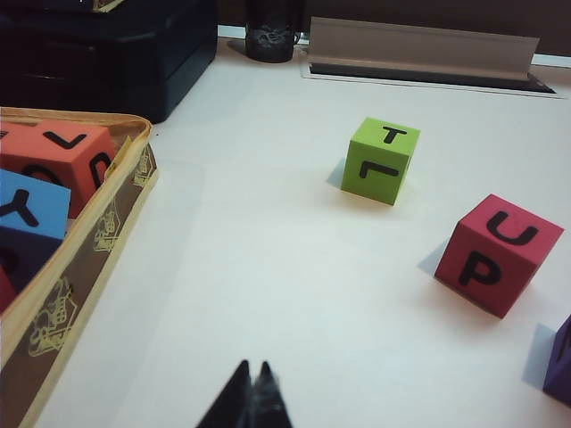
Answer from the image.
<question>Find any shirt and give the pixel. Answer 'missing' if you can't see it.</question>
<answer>missing</answer>
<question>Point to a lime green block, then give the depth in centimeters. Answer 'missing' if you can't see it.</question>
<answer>(381, 160), 33.2 cm</answer>
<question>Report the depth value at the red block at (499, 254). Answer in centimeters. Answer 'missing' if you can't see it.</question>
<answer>24.7 cm</answer>
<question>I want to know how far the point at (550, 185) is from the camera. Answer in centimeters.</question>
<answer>40.4 cm</answer>
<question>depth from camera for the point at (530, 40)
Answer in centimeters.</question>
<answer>65.2 cm</answer>
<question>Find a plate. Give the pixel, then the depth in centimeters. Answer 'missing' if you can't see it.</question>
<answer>missing</answer>
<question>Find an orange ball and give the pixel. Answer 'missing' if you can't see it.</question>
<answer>missing</answer>
